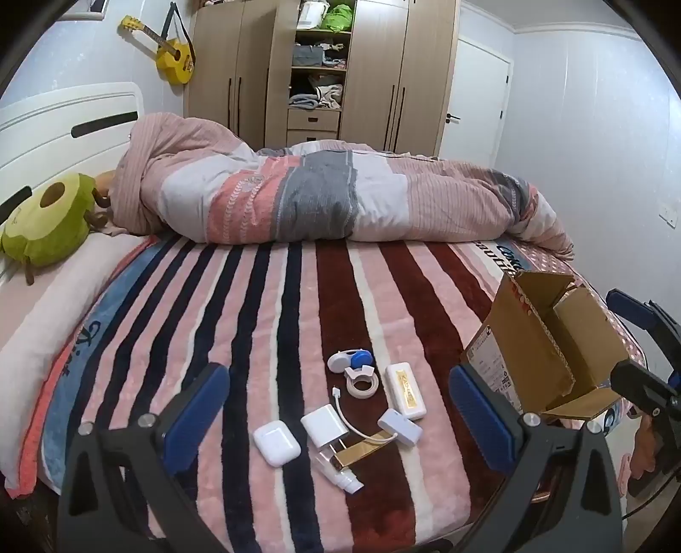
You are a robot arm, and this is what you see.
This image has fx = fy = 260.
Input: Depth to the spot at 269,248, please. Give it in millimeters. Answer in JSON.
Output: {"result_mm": 603}
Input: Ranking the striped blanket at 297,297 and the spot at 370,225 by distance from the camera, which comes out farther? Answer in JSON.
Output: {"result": "spot at 370,225"}
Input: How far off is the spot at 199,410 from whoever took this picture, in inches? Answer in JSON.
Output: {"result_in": 3.1}
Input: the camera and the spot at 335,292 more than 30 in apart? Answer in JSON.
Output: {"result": false}
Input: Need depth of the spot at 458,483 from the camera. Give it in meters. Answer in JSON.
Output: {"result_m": 0.226}
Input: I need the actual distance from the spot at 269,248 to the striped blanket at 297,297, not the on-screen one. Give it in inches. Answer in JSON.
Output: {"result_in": 8.0}
